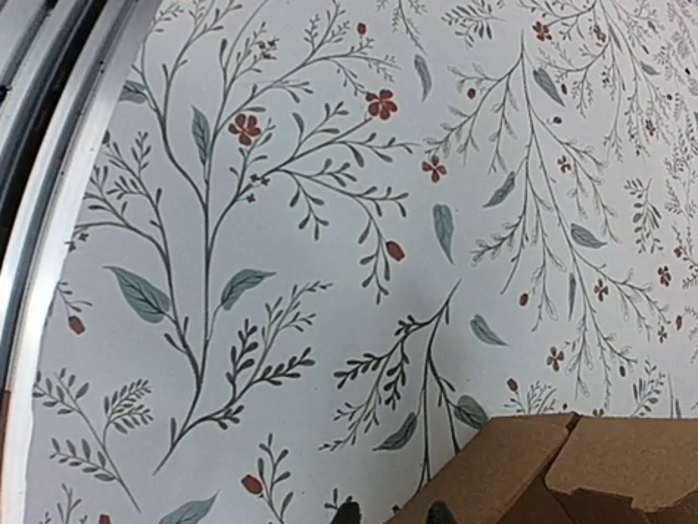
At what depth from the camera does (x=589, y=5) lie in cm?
36.1

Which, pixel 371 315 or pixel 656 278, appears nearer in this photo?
pixel 371 315

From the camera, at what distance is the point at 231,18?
0.244m

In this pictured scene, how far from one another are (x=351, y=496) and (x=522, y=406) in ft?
0.357

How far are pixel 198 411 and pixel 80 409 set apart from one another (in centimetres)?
5.3

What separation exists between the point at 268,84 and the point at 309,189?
60mm

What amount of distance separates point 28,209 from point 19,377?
0.074 meters

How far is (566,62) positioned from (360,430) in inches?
11.63

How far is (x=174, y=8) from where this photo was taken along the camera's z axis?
9.20 inches

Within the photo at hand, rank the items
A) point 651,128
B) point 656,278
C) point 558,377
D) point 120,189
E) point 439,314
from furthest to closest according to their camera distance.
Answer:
point 651,128, point 656,278, point 558,377, point 439,314, point 120,189

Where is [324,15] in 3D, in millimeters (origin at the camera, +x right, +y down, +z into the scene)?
(-16, -141, 264)

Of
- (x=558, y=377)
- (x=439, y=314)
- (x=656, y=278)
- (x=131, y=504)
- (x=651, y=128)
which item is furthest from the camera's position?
(x=651, y=128)

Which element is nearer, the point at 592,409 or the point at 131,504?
the point at 131,504

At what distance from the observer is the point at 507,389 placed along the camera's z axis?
0.261 meters

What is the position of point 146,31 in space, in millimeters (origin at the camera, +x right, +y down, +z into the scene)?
(-106, -118, 227)

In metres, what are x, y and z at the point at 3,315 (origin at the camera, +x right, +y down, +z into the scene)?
(-0.154, 0.023, 0.187)

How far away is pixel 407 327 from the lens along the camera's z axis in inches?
9.73

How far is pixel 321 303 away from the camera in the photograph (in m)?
0.234

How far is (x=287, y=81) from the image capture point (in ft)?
0.817

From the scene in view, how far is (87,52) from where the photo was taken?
0.709ft

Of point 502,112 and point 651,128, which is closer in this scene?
point 502,112

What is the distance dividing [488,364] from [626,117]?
0.240 metres

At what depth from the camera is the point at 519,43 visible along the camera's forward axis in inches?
12.43
